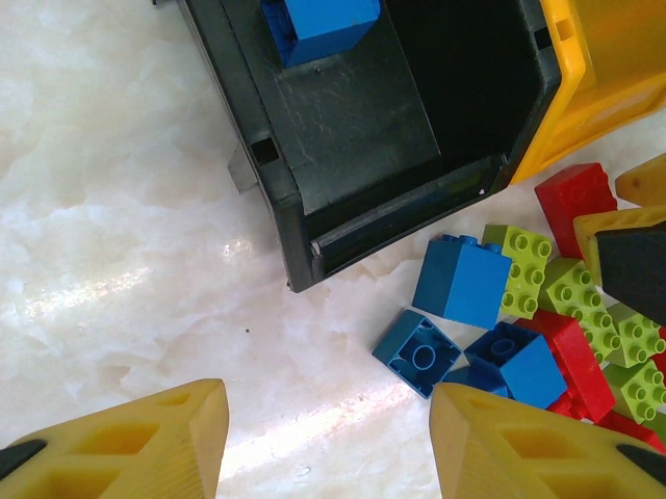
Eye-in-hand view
Prompt: Suppose the picture is reflected across a vertical line. Would the lime green brick at (x=528, y=248) then sit to the left or right of the lime-green brick at (x=637, y=385)?
Response: Right

Prompt: Looking at this photo directly, which side of the picture is the lime green brick at (x=528, y=248) on, left or right?
Response: Right

Prompt: With scissors working down from the picture's top, which of the lime green brick at (x=528, y=248) or the lime-green brick at (x=637, y=385) do they reach first?
Response: The lime green brick

Prompt: Rotating the image by a full turn, which half holds the lime-green brick at (x=637, y=385), left or right?
Response: Right

Prompt: If the image is covered over from the bottom upward, is the blue brick at (x=414, y=348) hidden before the lime green brick at (x=528, y=248)?
Response: Yes

